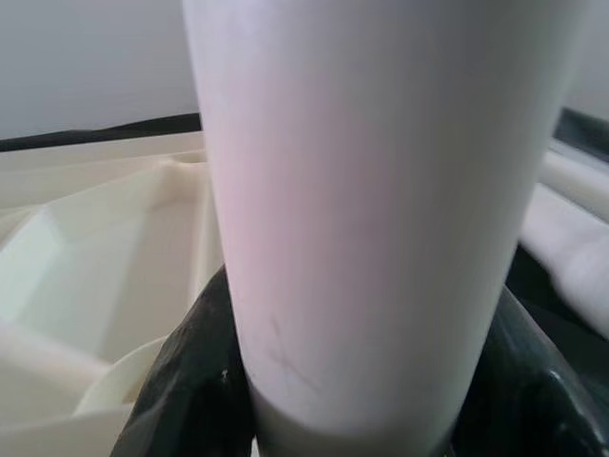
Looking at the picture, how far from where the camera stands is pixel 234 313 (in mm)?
61

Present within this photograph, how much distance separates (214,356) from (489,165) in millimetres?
47

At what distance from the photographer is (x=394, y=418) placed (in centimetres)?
5.5

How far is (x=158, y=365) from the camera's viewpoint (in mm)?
61

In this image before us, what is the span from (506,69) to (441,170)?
0.012 metres

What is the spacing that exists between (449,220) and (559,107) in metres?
0.020

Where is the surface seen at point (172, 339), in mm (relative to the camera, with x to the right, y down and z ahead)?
(-22, 19, 64)

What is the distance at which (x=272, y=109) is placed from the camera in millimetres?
45

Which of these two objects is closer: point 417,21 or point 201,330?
point 417,21

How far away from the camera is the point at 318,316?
0.169 ft

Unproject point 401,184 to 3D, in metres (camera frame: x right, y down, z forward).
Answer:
(0.011, -0.005, 0.045)

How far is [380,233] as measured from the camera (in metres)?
0.048

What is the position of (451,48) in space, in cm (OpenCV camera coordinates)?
(1.5, -1.8, 3.8)

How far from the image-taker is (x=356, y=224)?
48 millimetres

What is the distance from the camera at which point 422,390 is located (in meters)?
0.054

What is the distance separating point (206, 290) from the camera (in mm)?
73

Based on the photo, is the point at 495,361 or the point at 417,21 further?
the point at 495,361
